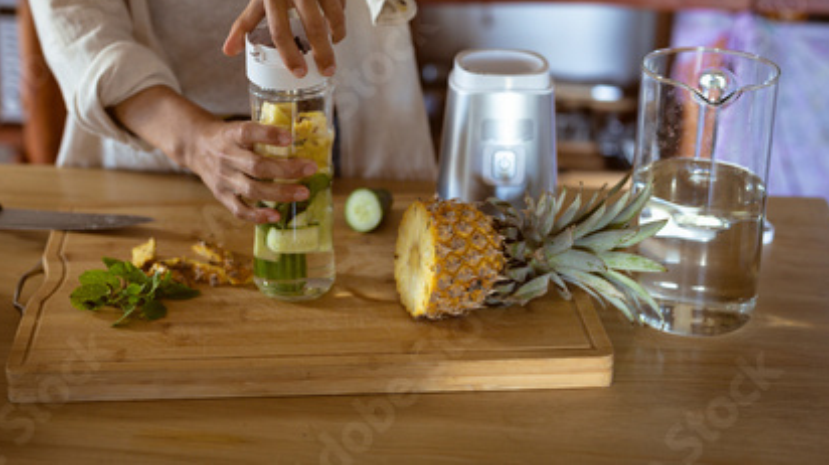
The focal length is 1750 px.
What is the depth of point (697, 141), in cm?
148.5
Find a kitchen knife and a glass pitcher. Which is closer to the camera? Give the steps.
Kitchen knife: pixel (15, 216), depth ≈ 167.9 cm
Glass pitcher: pixel (705, 184), depth ≈ 148.7 cm
Compare the depths: 148.7 < 167.9
Closer: glass pitcher
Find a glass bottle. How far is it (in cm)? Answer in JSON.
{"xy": [312, 137], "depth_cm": 148.7}
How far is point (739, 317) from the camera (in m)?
1.511
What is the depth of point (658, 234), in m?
1.483
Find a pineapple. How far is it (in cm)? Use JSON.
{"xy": [522, 252], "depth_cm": 149.1}
